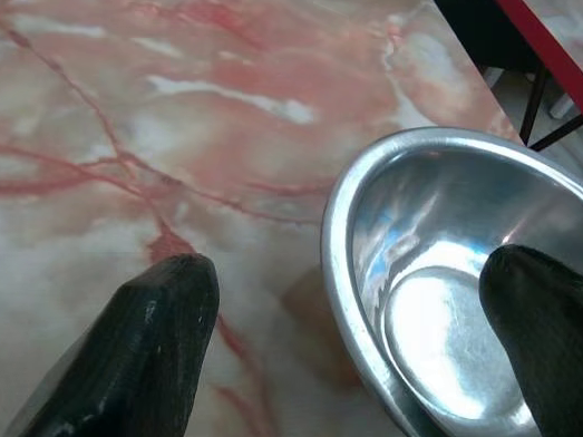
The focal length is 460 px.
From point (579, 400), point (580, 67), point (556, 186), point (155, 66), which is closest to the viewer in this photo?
point (579, 400)

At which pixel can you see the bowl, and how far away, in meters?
(447,303), 0.158 meters

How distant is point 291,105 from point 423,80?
89mm

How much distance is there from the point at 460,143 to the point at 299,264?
0.068 m

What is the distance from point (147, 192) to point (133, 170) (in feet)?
0.040

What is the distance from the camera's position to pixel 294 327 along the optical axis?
143mm

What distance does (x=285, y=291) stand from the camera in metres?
0.151

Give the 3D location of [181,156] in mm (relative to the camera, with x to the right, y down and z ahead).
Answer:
(-43, -24, 181)

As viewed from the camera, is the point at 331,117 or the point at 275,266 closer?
the point at 275,266

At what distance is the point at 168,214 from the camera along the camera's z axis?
0.533 ft

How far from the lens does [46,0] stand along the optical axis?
8.92 inches

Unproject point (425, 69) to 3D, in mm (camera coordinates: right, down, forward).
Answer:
(79, -88, 265)

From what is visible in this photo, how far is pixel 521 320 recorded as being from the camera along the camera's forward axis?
84mm

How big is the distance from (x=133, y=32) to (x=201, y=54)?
0.111ft

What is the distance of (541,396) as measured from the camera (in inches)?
3.01

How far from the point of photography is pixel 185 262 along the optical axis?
93 mm

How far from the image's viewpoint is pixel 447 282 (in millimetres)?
163
